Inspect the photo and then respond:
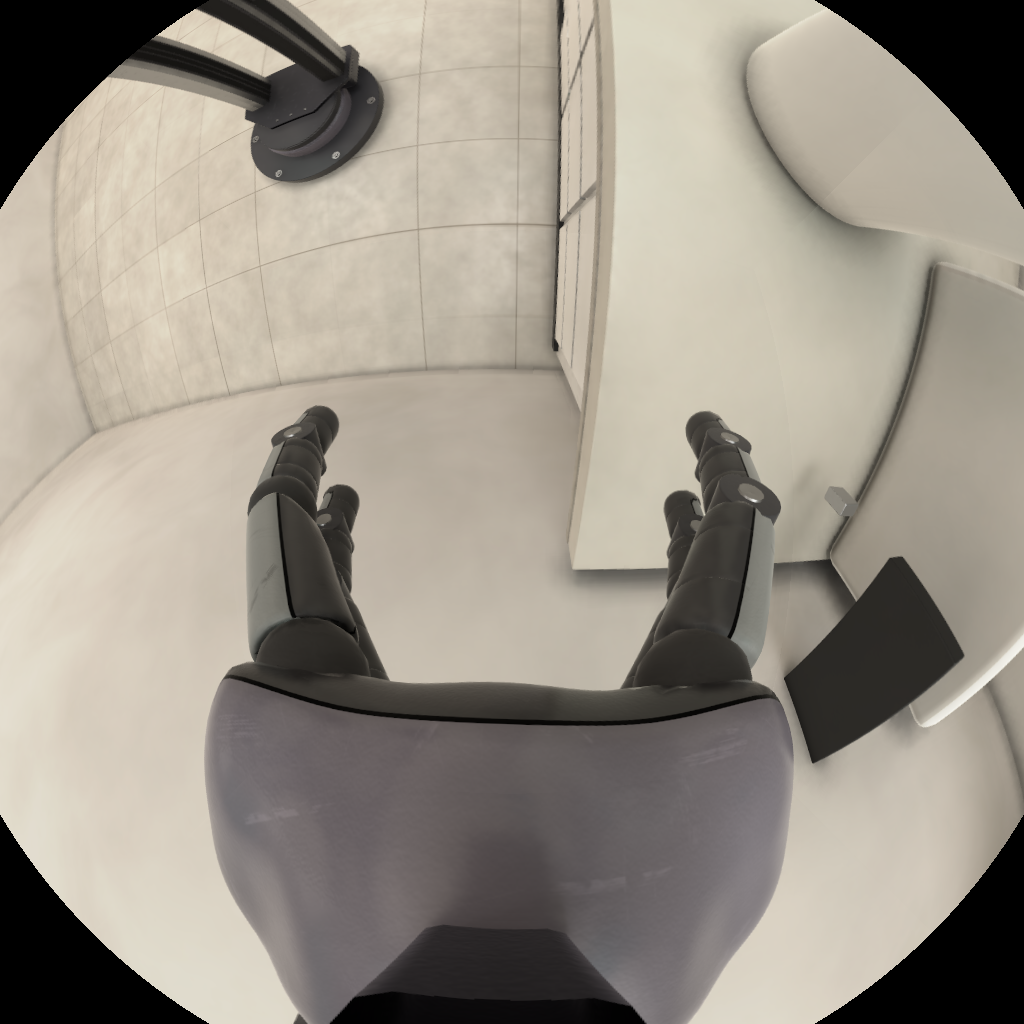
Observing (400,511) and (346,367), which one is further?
(346,367)

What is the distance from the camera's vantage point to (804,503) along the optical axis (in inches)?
12.84

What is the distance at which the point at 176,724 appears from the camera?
219mm

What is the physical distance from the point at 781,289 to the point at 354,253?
116.6 centimetres

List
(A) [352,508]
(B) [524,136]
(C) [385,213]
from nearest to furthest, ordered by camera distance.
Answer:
(A) [352,508], (B) [524,136], (C) [385,213]

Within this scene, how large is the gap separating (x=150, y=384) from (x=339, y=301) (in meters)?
1.21

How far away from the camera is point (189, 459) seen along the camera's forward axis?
689 millimetres

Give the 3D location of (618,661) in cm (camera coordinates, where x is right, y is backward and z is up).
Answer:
(10.8, -33.0, -15.1)

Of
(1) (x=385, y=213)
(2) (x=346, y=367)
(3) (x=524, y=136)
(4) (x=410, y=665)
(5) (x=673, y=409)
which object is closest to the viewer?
(5) (x=673, y=409)

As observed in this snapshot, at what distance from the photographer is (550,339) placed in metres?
1.05

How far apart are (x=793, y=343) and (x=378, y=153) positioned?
1.22 metres

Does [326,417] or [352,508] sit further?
[352,508]

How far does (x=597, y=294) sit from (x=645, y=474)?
0.540 ft

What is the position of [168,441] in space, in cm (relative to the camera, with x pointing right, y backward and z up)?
(-117.9, -81.1, 24.2)

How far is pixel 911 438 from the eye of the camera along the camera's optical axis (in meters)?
0.21

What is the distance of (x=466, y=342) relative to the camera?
1.06 m

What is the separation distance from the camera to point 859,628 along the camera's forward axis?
0.20m

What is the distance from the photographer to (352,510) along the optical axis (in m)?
0.14

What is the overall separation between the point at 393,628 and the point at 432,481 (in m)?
0.28

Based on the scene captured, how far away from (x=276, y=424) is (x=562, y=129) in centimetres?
113.4

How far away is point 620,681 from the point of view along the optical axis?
31.2 cm

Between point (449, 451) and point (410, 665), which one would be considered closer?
point (410, 665)

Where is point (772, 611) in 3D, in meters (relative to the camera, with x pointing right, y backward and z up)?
(0.334, -0.363, -0.128)
